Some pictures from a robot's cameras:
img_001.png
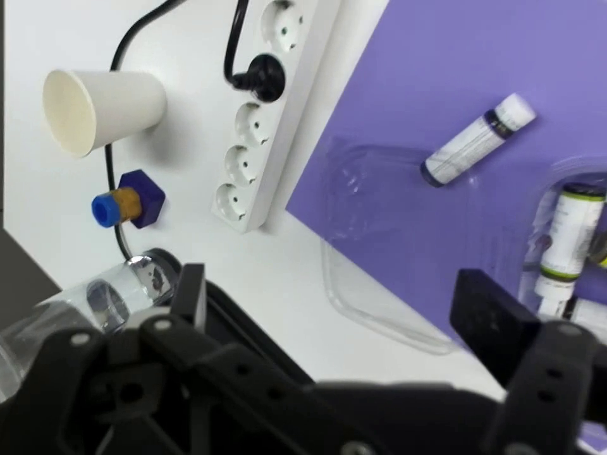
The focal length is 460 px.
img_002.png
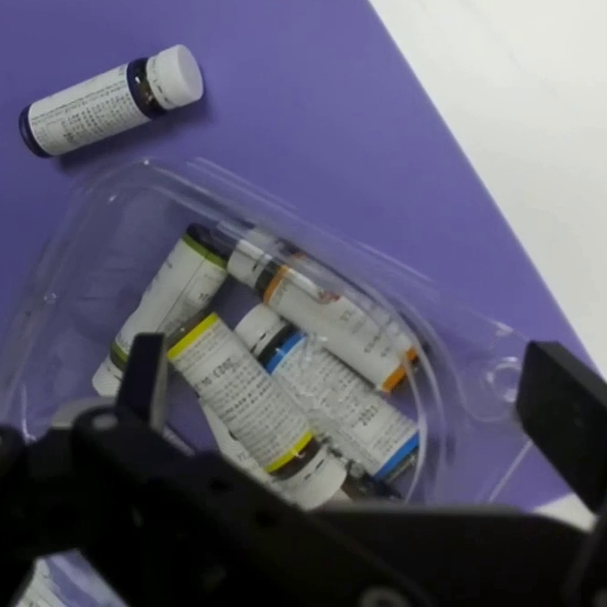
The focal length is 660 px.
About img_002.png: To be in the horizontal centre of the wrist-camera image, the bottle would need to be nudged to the right.
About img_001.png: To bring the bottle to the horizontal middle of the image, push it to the left.
